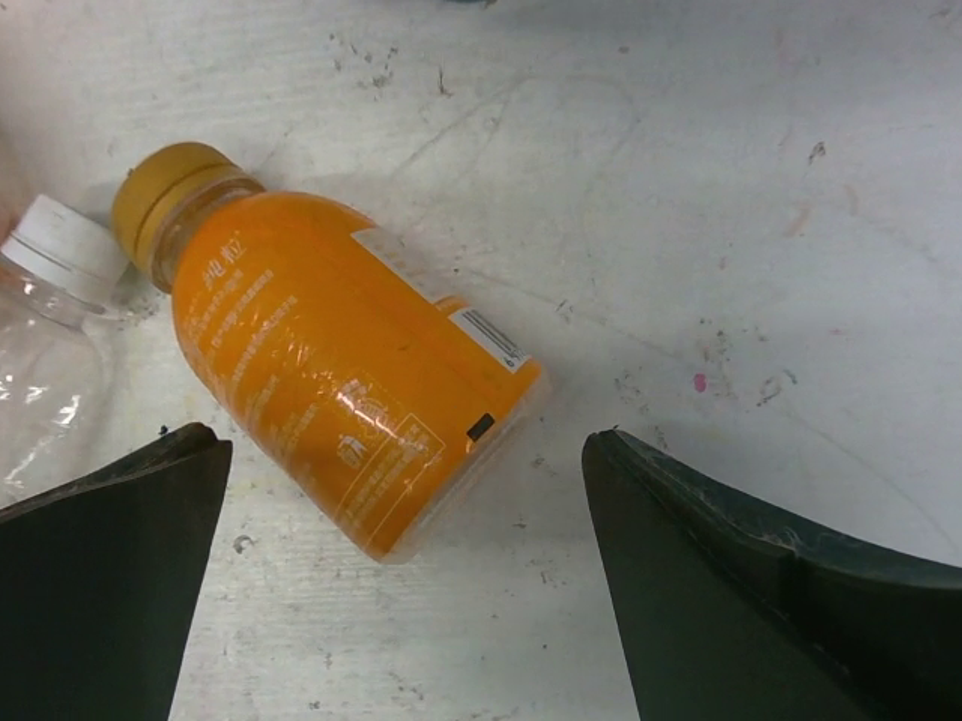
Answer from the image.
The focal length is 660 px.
Operator: What would you say the width of the small orange juice bottle at [366, 374] is? (Unit: millimeters) Roughly is fine.
Robot: 57
